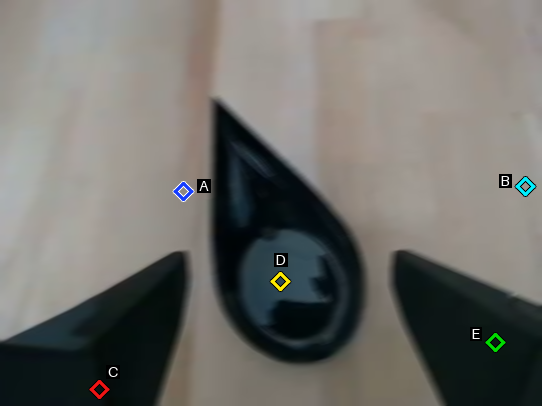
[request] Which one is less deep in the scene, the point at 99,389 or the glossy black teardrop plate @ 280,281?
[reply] the point at 99,389
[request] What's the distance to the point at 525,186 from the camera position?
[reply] approx. 152 mm
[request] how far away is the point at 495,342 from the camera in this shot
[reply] approx. 68 mm
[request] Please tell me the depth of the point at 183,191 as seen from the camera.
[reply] approx. 156 mm
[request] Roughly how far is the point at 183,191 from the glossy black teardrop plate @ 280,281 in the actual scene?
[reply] approx. 56 mm
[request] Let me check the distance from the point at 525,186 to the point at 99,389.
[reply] approx. 167 mm
